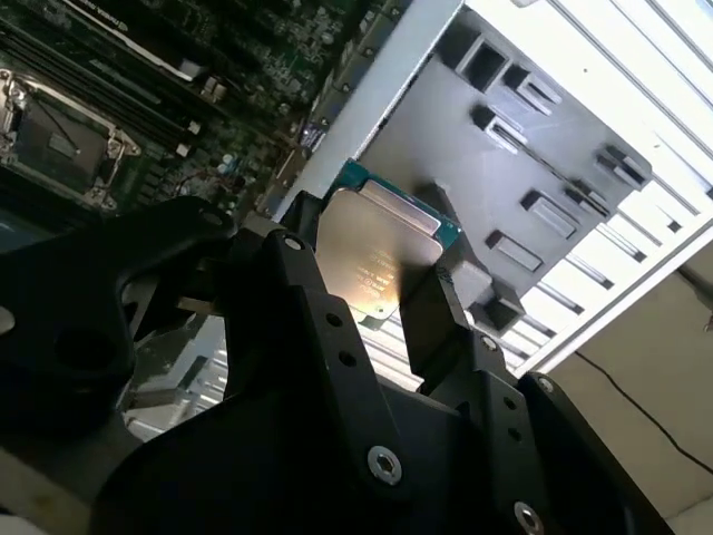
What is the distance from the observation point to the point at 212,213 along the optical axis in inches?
4.26

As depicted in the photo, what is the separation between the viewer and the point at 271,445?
67mm

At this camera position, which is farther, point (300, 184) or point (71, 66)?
point (71, 66)

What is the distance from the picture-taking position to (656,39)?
33.7 centimetres

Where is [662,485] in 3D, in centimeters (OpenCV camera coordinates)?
(148.1, 105.7, 210.6)

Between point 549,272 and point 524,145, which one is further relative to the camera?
point 549,272

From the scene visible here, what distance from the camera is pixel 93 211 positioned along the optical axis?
371mm

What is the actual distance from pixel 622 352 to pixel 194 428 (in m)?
1.864

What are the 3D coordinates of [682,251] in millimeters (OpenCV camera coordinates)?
(324, -15, 433)

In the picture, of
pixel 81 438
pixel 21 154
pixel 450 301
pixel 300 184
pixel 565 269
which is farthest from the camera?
pixel 565 269

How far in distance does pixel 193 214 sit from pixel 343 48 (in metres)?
0.252

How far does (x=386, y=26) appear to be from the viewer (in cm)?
20.4

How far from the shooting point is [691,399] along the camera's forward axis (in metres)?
1.751

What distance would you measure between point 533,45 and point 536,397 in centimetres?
31.8

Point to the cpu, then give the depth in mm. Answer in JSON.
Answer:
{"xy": [373, 260], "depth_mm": 146}

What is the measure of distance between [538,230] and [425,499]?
1.248 ft

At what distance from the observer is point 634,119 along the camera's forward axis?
1.200ft

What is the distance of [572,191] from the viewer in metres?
0.387
